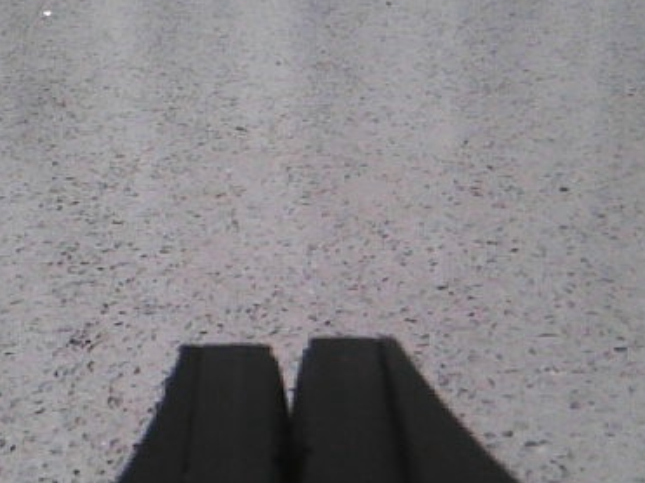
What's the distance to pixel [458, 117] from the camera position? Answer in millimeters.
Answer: 356 mm
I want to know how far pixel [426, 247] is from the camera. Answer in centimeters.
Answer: 27.9 cm
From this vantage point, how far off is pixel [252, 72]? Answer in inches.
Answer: 15.7 in
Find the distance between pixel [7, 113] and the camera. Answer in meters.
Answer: 0.366 m
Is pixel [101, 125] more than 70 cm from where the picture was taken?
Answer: no
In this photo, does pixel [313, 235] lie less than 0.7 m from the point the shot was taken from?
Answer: yes
